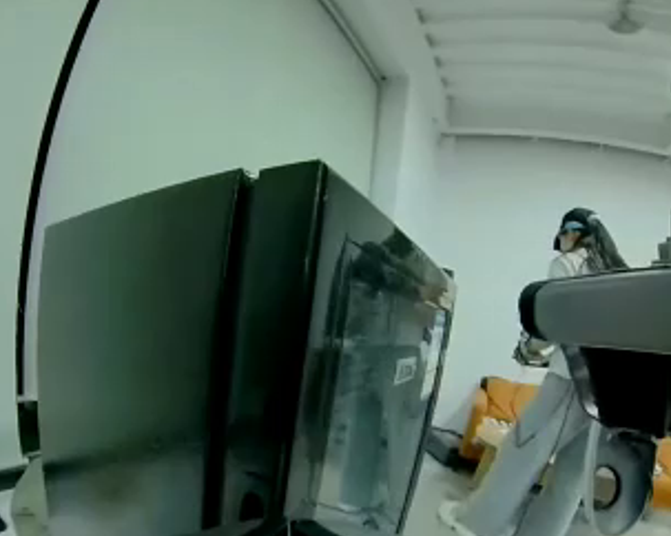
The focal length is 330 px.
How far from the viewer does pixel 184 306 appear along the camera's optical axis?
0.163m

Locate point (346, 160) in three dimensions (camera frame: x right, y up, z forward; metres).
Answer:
(0.066, 0.603, 1.923)

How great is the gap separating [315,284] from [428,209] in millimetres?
2840

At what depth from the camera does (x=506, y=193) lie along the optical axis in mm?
2875

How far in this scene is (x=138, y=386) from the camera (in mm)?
171

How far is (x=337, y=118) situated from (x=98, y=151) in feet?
4.284

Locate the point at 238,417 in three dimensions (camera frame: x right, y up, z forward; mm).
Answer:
(-41, -62, 127)

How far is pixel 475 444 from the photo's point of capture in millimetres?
1932

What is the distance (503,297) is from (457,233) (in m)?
0.671

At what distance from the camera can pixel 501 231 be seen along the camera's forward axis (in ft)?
9.294

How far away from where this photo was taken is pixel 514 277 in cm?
273.3

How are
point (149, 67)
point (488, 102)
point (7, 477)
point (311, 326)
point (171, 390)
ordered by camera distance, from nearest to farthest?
point (311, 326) → point (171, 390) → point (7, 477) → point (149, 67) → point (488, 102)

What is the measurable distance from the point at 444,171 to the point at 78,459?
3259 millimetres

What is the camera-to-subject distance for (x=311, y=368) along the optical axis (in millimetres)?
130

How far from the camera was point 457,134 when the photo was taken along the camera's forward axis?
302.8 cm

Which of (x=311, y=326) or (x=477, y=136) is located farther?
(x=477, y=136)

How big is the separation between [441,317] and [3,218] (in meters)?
0.876

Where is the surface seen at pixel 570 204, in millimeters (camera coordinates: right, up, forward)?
(1992, 623, 2690)

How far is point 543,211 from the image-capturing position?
2751 mm

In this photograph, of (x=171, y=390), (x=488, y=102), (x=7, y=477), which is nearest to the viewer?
(x=171, y=390)

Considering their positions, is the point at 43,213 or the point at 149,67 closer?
the point at 43,213

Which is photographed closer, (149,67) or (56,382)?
(56,382)

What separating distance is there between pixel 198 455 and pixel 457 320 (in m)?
2.917
